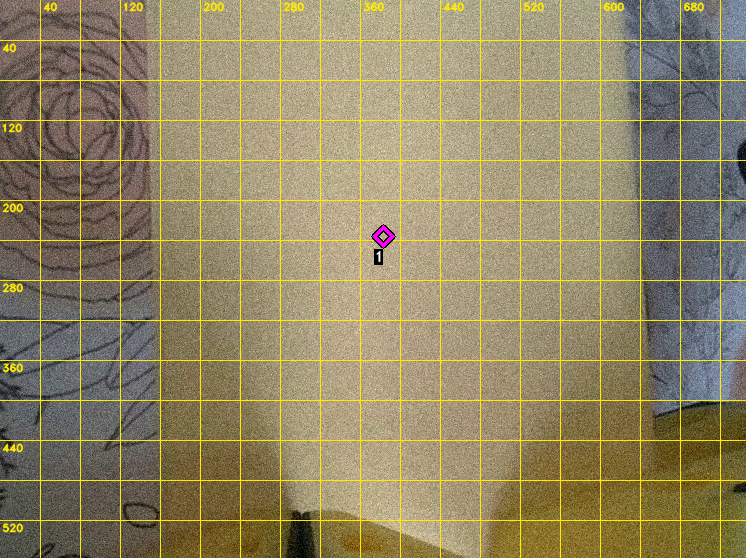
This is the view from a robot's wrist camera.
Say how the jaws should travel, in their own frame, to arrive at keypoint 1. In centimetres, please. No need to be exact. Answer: right: 1 cm; up: 4 cm; forward: 2 cm
